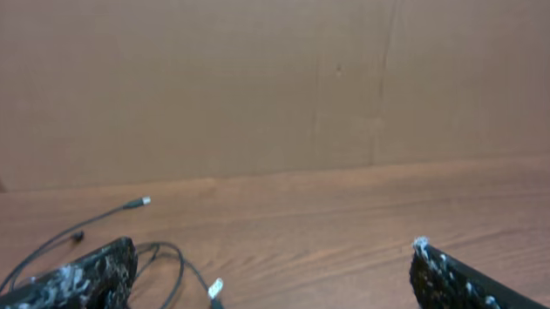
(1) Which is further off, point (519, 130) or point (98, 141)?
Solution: point (519, 130)
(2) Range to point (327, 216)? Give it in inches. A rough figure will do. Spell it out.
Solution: twenty inches
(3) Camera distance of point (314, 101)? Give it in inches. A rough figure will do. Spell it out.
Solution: twenty-four inches
